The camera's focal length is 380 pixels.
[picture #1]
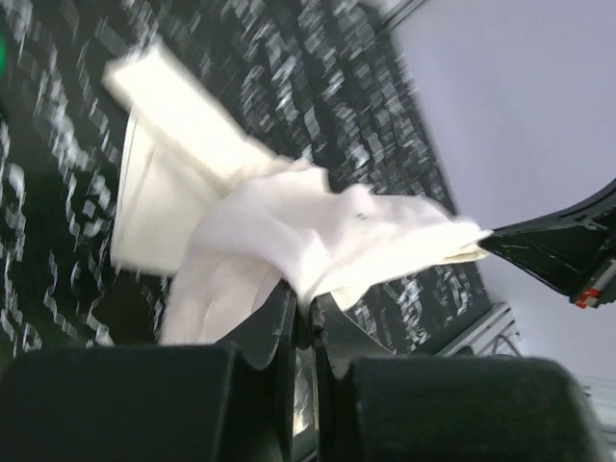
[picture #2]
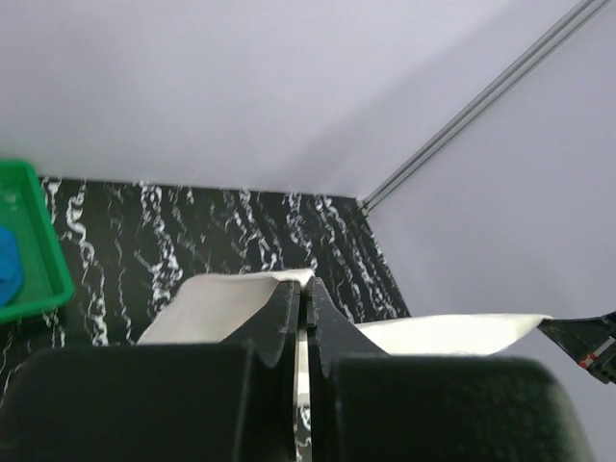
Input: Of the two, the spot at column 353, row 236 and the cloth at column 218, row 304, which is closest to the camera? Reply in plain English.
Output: That's the cloth at column 218, row 304.
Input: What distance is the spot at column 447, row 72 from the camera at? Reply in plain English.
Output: About 759 millimeters from the camera.
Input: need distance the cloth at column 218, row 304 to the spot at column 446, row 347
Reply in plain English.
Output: It's about 339 millimeters.
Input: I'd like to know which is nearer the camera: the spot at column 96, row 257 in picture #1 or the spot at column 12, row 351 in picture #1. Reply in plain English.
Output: The spot at column 12, row 351 in picture #1, I think.
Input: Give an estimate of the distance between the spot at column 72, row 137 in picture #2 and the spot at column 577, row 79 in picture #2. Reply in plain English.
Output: About 939 millimeters.
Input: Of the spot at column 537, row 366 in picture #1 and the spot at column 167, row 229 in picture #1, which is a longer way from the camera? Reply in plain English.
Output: That's the spot at column 167, row 229 in picture #1.
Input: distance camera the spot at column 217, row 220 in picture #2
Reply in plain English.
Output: Close to 796 millimeters.
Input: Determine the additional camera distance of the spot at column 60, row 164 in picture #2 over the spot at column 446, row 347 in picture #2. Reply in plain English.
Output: Roughly 198 millimeters.
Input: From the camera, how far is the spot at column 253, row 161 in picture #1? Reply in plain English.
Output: That's 527 millimeters.
